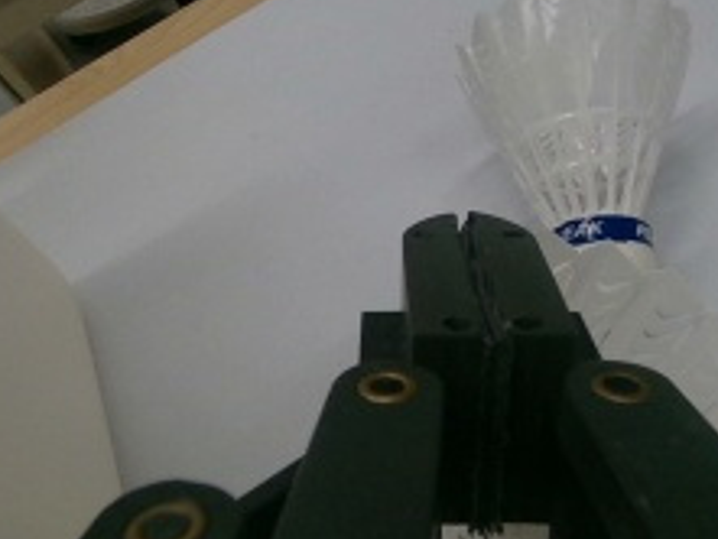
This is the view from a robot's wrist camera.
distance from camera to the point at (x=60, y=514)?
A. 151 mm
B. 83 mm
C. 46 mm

A

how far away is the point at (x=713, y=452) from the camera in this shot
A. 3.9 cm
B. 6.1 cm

B

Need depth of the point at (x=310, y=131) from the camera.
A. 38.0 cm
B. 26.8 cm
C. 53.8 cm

B

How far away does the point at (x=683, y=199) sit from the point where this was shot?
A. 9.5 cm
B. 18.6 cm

B

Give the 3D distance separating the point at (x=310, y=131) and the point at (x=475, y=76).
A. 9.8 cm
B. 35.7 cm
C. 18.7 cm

A

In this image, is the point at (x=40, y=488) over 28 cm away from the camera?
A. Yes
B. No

B

